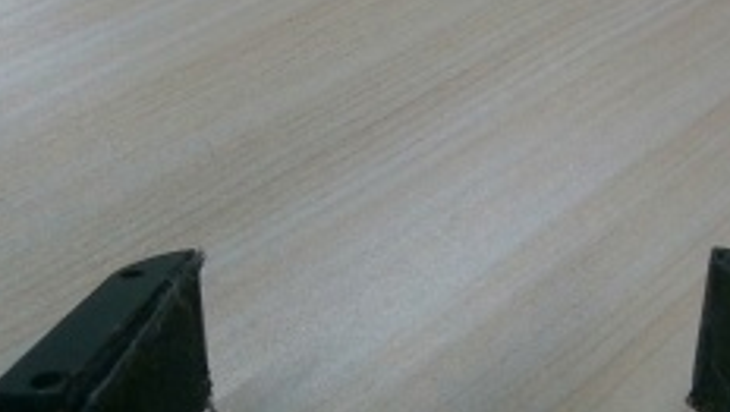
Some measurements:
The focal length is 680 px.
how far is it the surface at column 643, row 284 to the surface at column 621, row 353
0.6 in
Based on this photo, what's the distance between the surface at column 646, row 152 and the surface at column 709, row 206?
0.7 in
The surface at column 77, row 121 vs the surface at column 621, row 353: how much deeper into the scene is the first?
0.9 in
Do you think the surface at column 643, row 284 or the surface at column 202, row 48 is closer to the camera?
The surface at column 643, row 284
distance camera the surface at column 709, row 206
5.7 in
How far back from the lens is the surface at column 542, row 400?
4.7 in
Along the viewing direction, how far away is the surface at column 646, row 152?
5.9 in
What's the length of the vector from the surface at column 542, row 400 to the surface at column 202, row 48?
4.2 in
